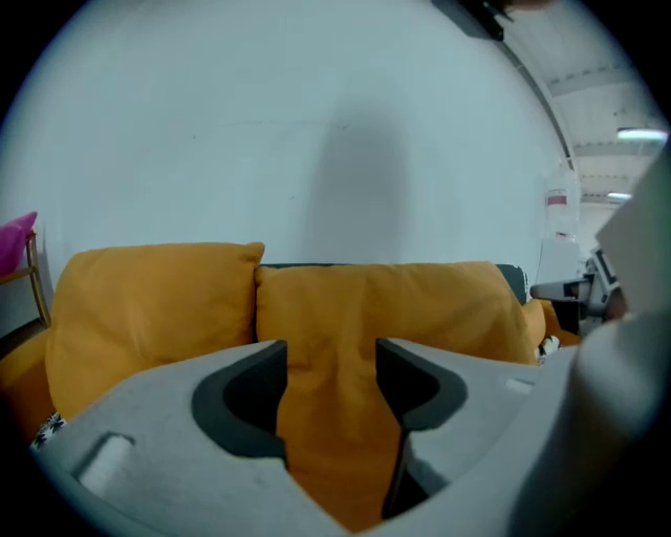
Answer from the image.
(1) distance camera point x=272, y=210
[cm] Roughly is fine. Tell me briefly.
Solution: The z-distance from the camera to point x=272, y=210 is 28 centimetres.
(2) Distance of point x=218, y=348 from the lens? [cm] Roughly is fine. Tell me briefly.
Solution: Looking through the camera, point x=218, y=348 is about 14 centimetres away.
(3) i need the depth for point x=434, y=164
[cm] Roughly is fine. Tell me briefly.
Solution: Point x=434, y=164 lies at roughly 33 centimetres from the camera.
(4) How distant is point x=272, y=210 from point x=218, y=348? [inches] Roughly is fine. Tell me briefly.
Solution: The 3D distance between point x=218, y=348 and point x=272, y=210 comes to 10 inches.
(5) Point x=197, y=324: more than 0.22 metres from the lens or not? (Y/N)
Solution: N.
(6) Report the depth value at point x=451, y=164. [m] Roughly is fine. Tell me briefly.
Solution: In camera coordinates, point x=451, y=164 has a depth of 0.34 metres.
